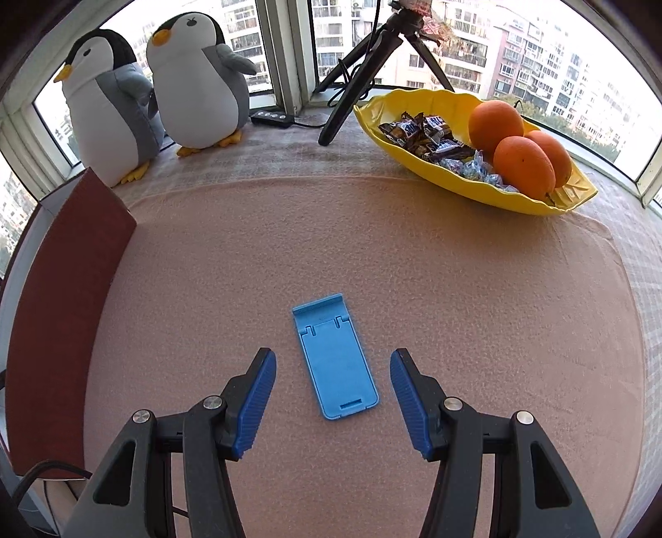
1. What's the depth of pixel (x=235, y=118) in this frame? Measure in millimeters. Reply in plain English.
The distance from the camera to pixel (x=235, y=118) is 257 mm.
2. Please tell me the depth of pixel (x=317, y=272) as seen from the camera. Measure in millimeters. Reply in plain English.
The distance between the lens and pixel (x=317, y=272) is 190 mm.
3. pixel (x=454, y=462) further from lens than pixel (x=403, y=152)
nope
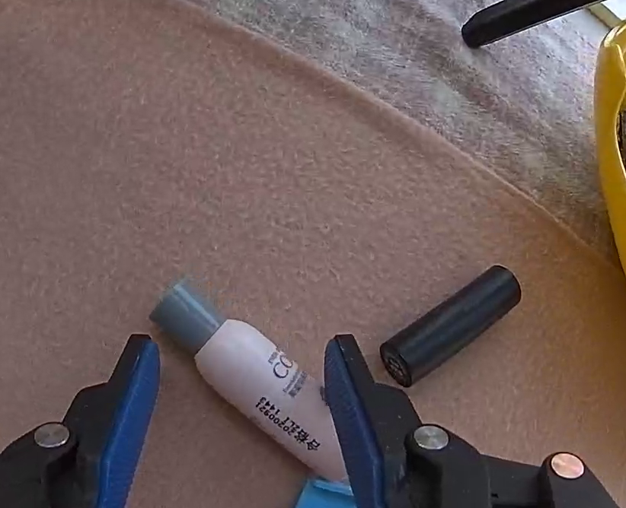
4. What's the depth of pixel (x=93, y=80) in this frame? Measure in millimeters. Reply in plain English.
The distance from the camera to pixel (x=93, y=80) is 144 mm.
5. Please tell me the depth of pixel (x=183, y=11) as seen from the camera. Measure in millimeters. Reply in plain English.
The distance between the lens and pixel (x=183, y=11) is 160 mm.
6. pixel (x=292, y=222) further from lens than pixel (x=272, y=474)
yep
